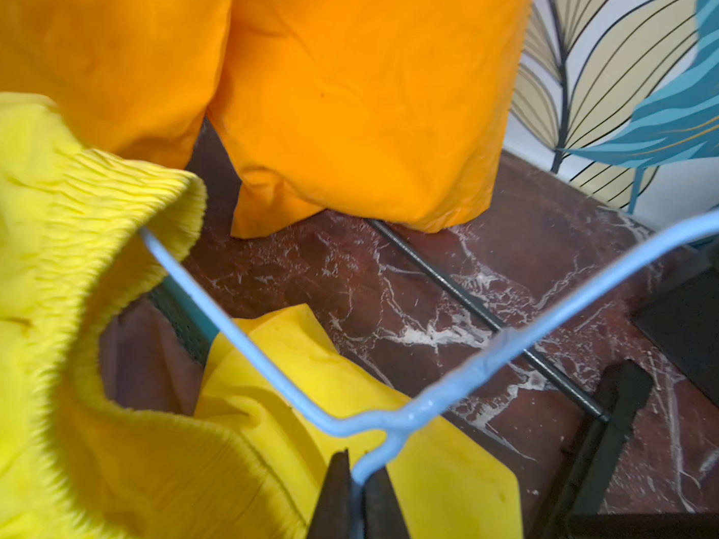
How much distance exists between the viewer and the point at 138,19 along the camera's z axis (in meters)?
0.247

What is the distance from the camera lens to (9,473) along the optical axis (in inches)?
4.28

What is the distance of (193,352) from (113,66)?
0.221 metres

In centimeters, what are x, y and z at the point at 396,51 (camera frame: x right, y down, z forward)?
(2.7, -15.0, 25.6)

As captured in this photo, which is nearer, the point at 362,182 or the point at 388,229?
the point at 362,182

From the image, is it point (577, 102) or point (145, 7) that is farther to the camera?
point (577, 102)

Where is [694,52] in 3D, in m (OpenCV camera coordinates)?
(0.341, -0.205, 0.357)

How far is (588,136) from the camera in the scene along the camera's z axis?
451mm

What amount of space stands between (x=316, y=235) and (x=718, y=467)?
0.411 meters

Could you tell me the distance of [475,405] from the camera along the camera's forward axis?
0.971 feet

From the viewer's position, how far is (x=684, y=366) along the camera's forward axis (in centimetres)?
33.8

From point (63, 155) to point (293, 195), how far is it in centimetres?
22.1

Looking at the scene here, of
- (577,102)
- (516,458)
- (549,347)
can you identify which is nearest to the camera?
(516,458)

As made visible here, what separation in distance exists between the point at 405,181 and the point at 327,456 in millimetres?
232

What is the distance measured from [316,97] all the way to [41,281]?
23.9 centimetres

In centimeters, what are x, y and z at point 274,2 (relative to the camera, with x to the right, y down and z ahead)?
(-6.3, -18.5, 25.8)

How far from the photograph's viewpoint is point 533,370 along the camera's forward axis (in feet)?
1.051

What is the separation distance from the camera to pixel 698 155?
40.7 cm

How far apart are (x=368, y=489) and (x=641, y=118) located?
0.516 metres

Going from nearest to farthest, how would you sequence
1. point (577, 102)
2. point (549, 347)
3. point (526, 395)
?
point (526, 395) < point (549, 347) < point (577, 102)

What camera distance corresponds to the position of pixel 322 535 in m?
0.065

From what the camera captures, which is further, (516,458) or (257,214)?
(257,214)

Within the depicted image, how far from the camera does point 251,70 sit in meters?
0.285
